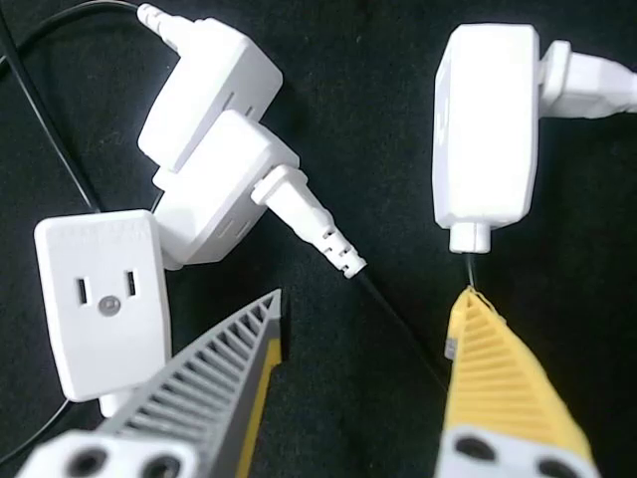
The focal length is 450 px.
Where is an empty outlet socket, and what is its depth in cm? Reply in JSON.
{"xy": [104, 299], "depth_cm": 12.0}
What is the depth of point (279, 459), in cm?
14.5
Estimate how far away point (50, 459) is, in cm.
6.9
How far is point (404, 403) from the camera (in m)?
0.134
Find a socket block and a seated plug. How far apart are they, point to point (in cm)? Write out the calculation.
Socket block: at (488, 128), depth ≈ 10.6 cm
Seated plug: at (587, 80), depth ≈ 10.9 cm
Gap in the image plane ≈ 2.8 cm
Depth gap = 10.9 - 10.6 = 0.3 cm
Total distance = sqrt(gap in the image plane^2 + depth gap^2) = sqrt(2.8^2 + 0.3^2) = 2.8 cm
